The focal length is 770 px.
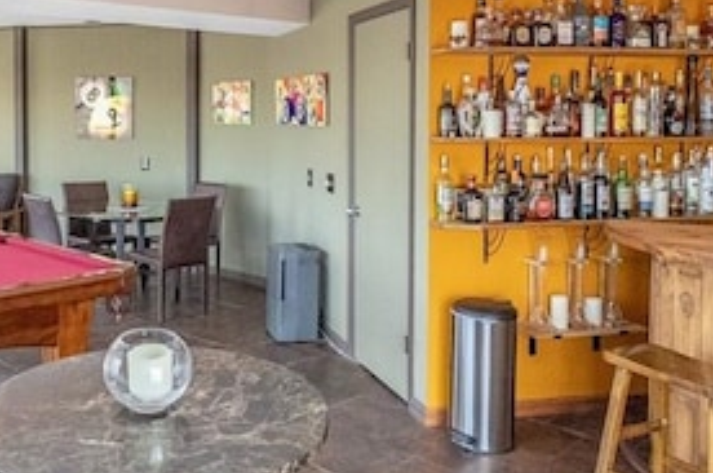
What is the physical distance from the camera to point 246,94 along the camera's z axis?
6704 millimetres

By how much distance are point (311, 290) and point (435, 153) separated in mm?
1800

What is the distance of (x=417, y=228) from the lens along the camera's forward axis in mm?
4078

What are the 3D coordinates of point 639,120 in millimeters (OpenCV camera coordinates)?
(1381, -608, 4124)

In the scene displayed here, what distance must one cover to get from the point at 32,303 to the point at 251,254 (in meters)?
3.94

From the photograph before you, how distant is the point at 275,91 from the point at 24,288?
3569 mm

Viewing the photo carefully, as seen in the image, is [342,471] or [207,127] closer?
[342,471]

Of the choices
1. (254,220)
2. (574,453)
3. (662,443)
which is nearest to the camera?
(662,443)

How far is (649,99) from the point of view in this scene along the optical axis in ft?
13.6

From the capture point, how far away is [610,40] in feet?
13.1

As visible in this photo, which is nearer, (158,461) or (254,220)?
(158,461)

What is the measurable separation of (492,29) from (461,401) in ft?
5.78

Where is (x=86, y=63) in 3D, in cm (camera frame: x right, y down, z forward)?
(-268, -171, 718)

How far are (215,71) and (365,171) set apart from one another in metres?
2.84

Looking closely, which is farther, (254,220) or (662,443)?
(254,220)

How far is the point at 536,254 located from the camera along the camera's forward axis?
166 inches

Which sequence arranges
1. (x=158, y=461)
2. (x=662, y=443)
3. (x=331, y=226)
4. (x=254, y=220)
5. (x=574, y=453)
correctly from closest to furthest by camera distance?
(x=158, y=461)
(x=662, y=443)
(x=574, y=453)
(x=331, y=226)
(x=254, y=220)

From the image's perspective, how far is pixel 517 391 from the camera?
14.2ft

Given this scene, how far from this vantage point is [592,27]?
3.96 metres

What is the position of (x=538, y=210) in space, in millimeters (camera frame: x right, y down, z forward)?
(859, -149, 4002)

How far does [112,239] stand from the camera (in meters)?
6.84

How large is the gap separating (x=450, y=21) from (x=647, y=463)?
83.0 inches

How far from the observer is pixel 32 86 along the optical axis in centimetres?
734
